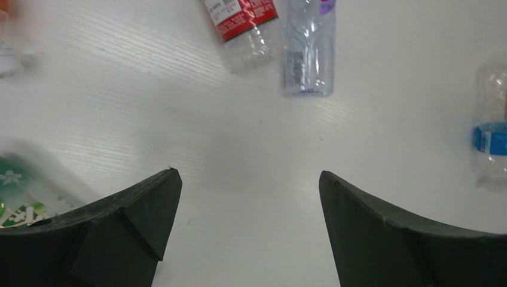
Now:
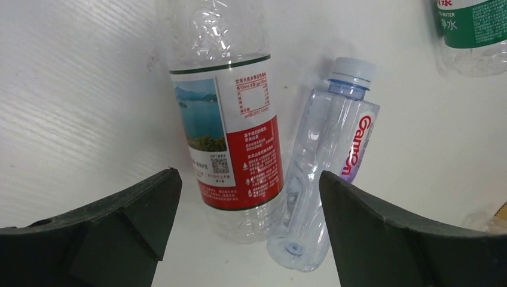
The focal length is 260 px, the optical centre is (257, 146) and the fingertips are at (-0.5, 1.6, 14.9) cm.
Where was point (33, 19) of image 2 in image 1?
out of view
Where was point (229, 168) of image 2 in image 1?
out of view
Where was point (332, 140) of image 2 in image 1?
out of view
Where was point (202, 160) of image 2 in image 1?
[215, 0]
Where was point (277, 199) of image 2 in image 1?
[276, 25]
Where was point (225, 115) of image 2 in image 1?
out of view
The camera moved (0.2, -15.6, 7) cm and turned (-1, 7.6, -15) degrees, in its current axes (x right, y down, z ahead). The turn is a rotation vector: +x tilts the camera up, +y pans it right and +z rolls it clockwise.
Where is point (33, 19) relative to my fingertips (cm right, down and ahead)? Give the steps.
In image 1: out of view, so can't triangulate
Estimated depth: about 14.8 cm
Right of the camera: about -12.9 cm
Down from the camera: about -7.3 cm
Offset = (right, down, depth) - fingertips = (-12.9, -7.3, 14.8) - (-0.5, 1.6, 14.9) = (-12.4, -8.9, -0.1) cm
Between the fingers? no
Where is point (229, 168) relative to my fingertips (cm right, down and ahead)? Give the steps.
In image 1: out of view, so can't triangulate
Estimated depth: about 15.6 cm
Right of the camera = (x - centre x) * depth / focal length = (229 - 257) * 15.6 / 260 = -1.7 cm
Down from the camera = (y - centre y) * depth / focal length = (168 - 146) * 15.6 / 260 = 1.3 cm
Offset = (right, down, depth) - fingertips = (-1.7, 1.3, 15.6) - (-0.5, 1.6, 14.9) = (-1.2, -0.3, 0.7) cm
Between the fingers? maybe
